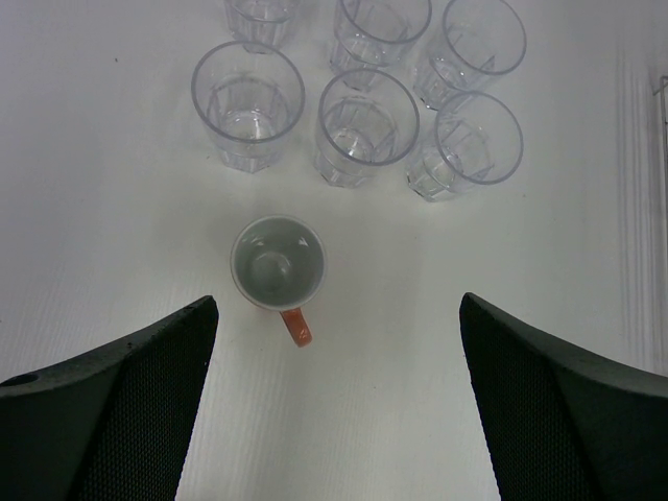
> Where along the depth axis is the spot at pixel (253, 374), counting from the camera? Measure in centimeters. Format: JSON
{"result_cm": 35.6}
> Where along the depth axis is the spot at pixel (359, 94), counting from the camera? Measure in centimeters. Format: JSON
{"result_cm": 35.5}
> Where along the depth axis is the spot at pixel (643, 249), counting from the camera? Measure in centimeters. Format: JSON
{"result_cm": 47.3}
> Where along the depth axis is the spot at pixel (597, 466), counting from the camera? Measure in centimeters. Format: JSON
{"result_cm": 6.9}
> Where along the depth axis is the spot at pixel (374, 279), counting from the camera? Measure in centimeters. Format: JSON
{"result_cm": 39.5}
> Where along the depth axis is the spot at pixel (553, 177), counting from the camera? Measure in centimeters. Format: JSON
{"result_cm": 46.1}
